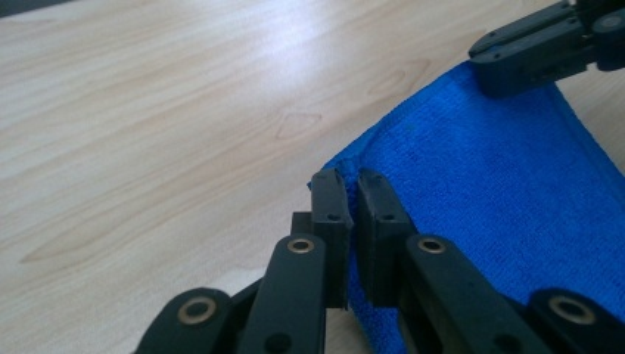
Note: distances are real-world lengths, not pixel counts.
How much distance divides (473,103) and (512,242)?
0.228 ft

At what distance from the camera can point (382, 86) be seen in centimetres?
21.1

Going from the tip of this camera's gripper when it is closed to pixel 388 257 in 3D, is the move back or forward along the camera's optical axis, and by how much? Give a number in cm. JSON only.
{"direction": "back", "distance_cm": 3.5}

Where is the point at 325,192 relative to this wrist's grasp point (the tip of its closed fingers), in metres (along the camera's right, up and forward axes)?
(-0.006, 0.003, -0.020)

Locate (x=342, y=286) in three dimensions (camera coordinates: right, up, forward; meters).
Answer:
(0.008, -0.028, 0.083)

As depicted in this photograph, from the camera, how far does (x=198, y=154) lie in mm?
171

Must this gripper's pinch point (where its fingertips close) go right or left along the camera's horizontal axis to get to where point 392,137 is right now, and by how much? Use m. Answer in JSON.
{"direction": "right", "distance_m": 0.024}

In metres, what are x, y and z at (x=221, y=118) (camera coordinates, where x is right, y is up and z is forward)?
(-0.053, 0.034, 0.185)

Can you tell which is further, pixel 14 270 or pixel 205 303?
pixel 14 270

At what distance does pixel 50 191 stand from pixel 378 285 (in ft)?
0.526

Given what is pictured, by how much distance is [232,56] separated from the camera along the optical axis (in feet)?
0.702

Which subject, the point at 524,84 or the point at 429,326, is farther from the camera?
the point at 524,84

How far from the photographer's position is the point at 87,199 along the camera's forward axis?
0.151 meters

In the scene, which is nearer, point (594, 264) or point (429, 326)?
point (429, 326)

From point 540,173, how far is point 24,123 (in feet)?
0.899

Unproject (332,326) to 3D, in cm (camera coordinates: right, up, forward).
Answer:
(0.7, -5.8, 12.3)

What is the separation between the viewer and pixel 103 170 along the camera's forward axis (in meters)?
0.161

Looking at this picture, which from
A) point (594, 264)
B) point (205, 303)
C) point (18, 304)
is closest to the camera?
point (205, 303)

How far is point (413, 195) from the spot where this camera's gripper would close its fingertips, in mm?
43

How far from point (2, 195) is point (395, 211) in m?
0.180

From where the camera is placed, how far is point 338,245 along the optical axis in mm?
80

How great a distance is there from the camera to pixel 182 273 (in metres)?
0.137

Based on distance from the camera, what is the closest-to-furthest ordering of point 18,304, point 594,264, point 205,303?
point 205,303 < point 18,304 < point 594,264

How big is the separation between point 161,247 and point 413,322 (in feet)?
0.380

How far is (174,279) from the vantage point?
0.136 meters

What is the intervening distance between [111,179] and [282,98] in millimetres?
103

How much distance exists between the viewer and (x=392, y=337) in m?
0.109
